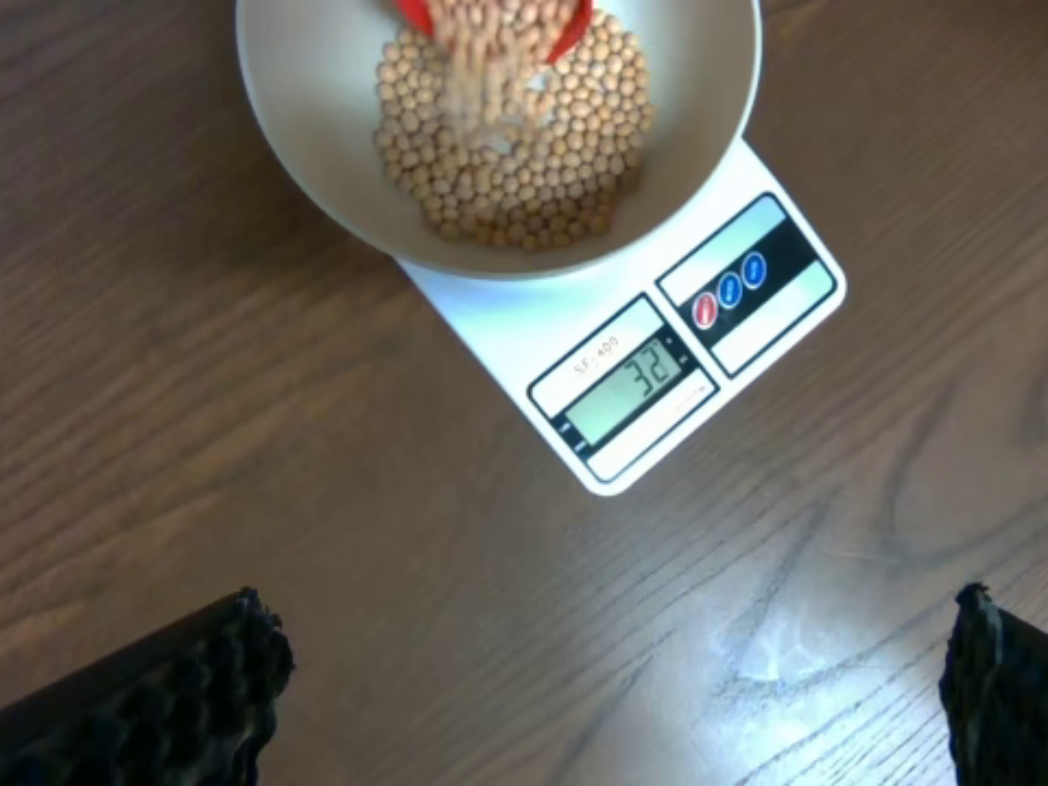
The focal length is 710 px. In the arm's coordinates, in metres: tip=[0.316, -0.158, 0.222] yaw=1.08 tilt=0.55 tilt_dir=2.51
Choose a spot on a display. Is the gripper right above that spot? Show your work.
Display: pixel (647, 372)
Where the gripper would land: (574, 510)
Error right in the image ≈ 0.031 m
Error up in the image ≈ 0.062 m
Image right, in the arm's axes = (cos(yaw), sin(yaw)) = (cos(1.08), sin(1.08)) = (0.471, 0.882)
Image up, in the arm's axes = (-sin(yaw), cos(yaw)) = (-0.882, 0.471)
Move = error right × image right + error up × image up = 0.031 × (0.471, 0.882) + 0.062 × (-0.882, 0.471) = (-0.040, 0.057) m
Goal = tip + move = (0.316, -0.158) + (-0.040, 0.057) = (0.276, -0.101) m
Length of the move = √((-0.040)² + 0.057²) = 0.070 m
Lined up (within 0.02 m)? 0.070 ≥ 0.02, so no
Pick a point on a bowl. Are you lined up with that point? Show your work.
Bowl: pixel (313, 42)
Where the gripper would land: (574, 510)
Error right in the image ≈ -0.098 m
Error up in the image ≈ 0.171 m
Image right, in the arm's axes = (cos(yaw), sin(yaw)) = (cos(1.08), sin(1.08)) = (0.471, 0.882)
Image up, in the arm's axes = (-sin(yaw), cos(yaw)) = (-0.882, 0.471)
Move = error right × image right + error up × image up = -0.098 × (0.471, 0.882) + 0.171 × (-0.882, 0.471) = (-0.197, -0.006) m
Goal = tip + move = (0.316, -0.158) + (-0.197, -0.006) = (0.119, -0.164) m
Length of the move = √((-0.197)² + (-0.006)²) = 0.197 m
Lined up (within 0.02 m)? 0.197 ≥ 0.02, so no
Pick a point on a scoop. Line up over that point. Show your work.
Scoop: pixel (564, 44)
Where the gripper would land: (574, 510)
Error right in the image ≈ -0.008 m
Error up in the image ≈ 0.189 m
Image right, in the arm's axes = (cos(yaw), sin(yaw)) = (cos(1.08), sin(1.08)) = (0.471, 0.882)
Image up, in the arm's axes = (-sin(yaw), cos(yaw)) = (-0.882, 0.471)
Move = error right × image right + error up × image up = -0.008 × (0.471, 0.882) + 0.189 × (-0.882, 0.471) = (-0.170, 0.082) m
Goal = tip + move = (0.316, -0.158) + (-0.170, 0.082) = (0.146, -0.076) m
Length of the move = √((-0.170)² + 0.082²) = 0.189 m
Lined up before the move (within 0.02 m)? 0.189 ≥ 0.02, so no
